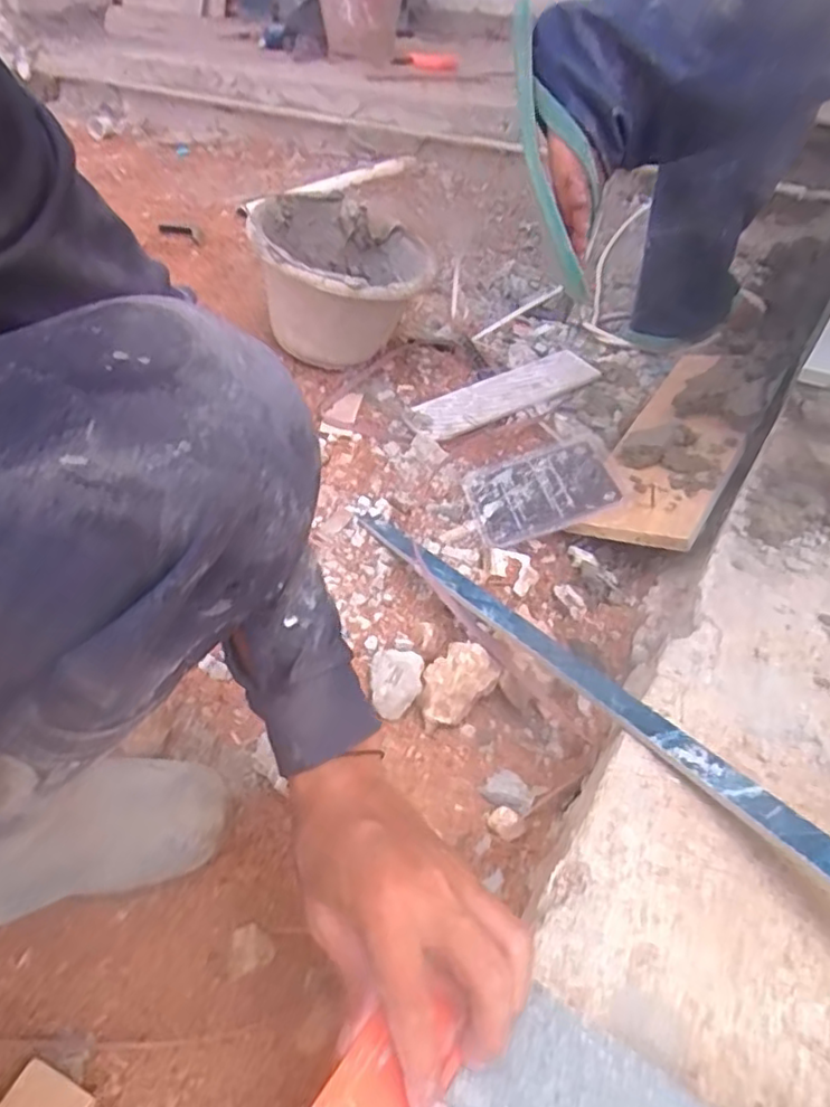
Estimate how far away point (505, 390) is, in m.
1.01
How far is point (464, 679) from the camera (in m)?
0.62
